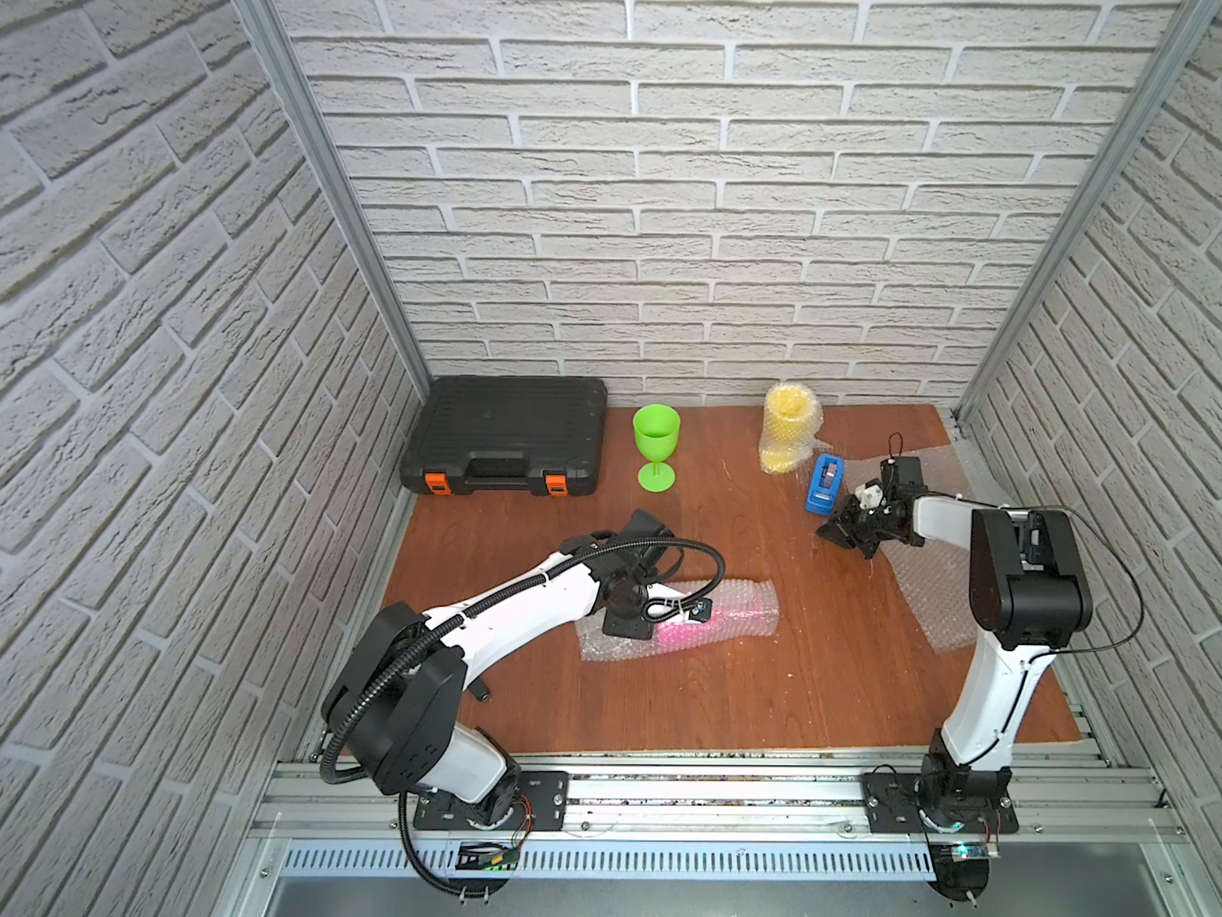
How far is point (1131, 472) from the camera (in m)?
0.811
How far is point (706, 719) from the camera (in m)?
0.827
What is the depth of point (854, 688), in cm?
85.8
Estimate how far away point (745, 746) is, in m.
0.802
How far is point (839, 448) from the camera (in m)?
1.162
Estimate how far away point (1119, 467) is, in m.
0.836
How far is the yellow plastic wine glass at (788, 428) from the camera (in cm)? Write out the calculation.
Opposite edges: (785, 471), (790, 386)
Actual span ≈ 17.4 cm
Apparent span = √((790 - 785)² + (471 - 386)²) = 85 px
Focal length ≈ 550 px
Depth = focal length · actual span / apparent span = 550 · 17.4 / 85 = 112.6 cm
